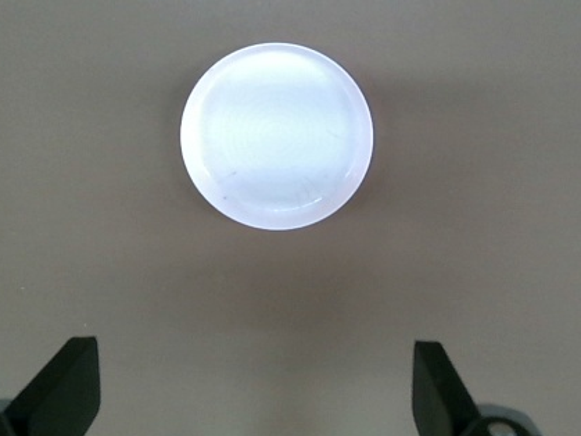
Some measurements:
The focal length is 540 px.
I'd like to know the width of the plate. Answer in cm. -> about 18.6 centimetres
